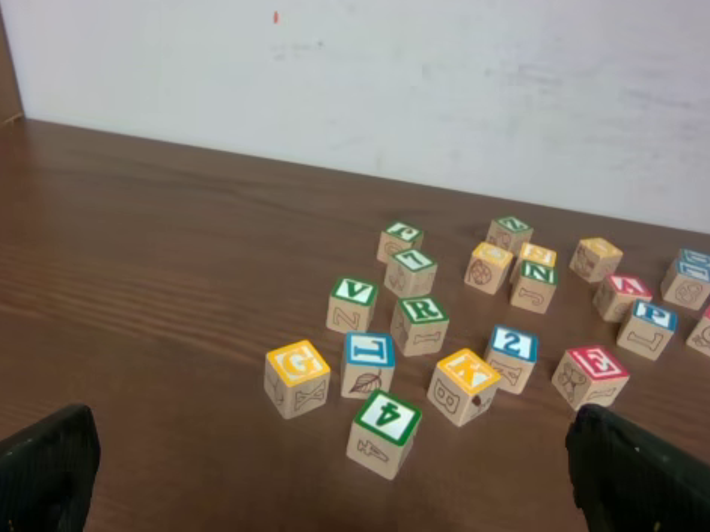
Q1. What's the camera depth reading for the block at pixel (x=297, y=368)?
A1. About 11.4 in from the camera.

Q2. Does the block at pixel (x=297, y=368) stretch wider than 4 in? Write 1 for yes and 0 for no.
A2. 0

